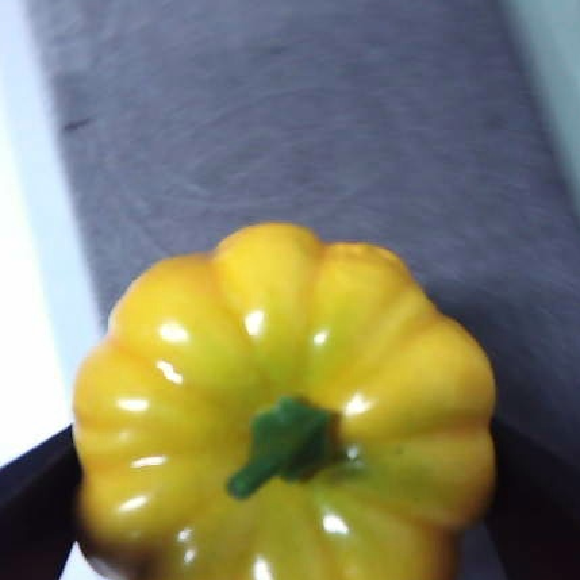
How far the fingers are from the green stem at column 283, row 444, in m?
About 0.038 m from the green stem at column 283, row 444.
